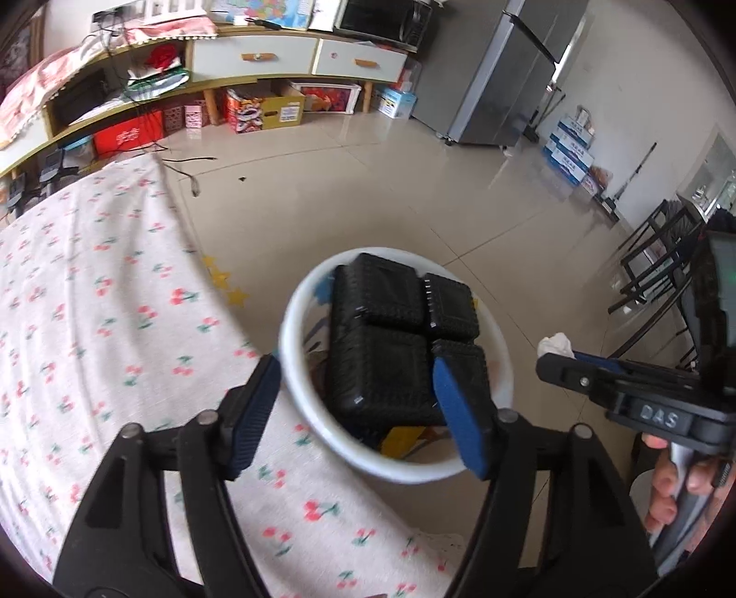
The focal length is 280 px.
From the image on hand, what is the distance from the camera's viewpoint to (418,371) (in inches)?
6.29

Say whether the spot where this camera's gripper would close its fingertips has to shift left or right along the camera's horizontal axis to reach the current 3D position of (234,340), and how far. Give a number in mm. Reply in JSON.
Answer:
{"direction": "left", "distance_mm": 72}

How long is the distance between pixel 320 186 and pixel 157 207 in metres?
0.62

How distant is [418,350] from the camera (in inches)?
6.59

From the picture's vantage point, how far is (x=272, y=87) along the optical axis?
3.287ft

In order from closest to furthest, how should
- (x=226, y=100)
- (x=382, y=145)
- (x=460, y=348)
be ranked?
(x=460, y=348) < (x=226, y=100) < (x=382, y=145)

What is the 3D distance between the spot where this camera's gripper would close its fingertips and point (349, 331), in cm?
3.6

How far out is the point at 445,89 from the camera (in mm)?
1106

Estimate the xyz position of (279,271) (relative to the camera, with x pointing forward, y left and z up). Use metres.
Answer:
(0.573, 0.159, 0.038)

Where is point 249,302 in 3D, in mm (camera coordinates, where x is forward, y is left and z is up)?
(514, 204, -25)

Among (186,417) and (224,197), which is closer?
(186,417)

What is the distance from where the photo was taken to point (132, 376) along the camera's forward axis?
0.12m

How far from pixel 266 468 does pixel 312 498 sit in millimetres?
28

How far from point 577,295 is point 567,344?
3.263 feet

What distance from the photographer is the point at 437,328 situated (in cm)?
18.2

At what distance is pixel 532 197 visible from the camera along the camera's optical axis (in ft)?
4.08

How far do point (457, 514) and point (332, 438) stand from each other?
0.44 meters

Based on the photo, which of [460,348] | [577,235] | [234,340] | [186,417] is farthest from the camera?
[577,235]

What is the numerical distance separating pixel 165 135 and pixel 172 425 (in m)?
1.11

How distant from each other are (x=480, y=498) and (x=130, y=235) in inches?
25.35

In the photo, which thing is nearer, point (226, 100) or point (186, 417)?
point (186, 417)

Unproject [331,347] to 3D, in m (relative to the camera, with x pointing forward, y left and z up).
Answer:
(0.175, 0.015, -0.037)

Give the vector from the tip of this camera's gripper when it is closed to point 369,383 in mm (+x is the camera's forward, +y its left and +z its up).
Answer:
(18, -8, -17)

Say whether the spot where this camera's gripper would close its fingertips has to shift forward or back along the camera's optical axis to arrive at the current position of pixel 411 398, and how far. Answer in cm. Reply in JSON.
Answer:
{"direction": "forward", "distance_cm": 1.9}

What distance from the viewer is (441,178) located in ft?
3.32

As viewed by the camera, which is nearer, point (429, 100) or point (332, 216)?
point (332, 216)

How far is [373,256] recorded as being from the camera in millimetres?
194
